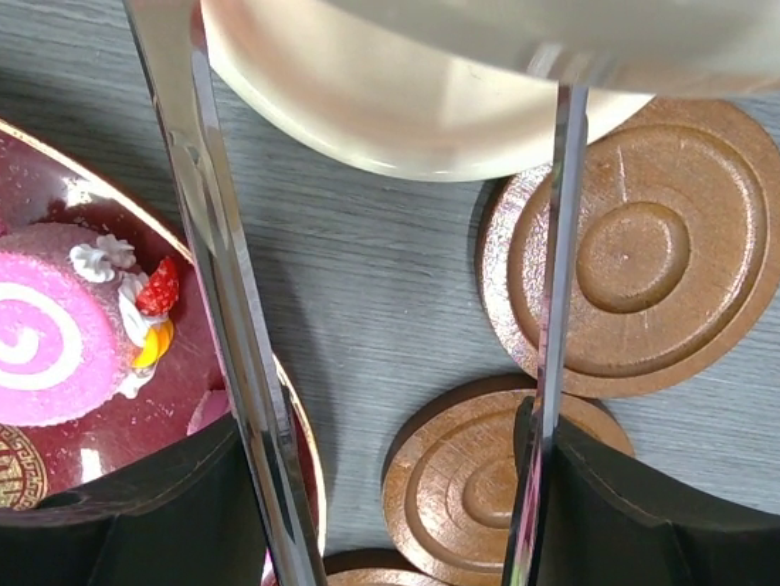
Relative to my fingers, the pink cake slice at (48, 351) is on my left.
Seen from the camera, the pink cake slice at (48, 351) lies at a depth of 6.4 in.
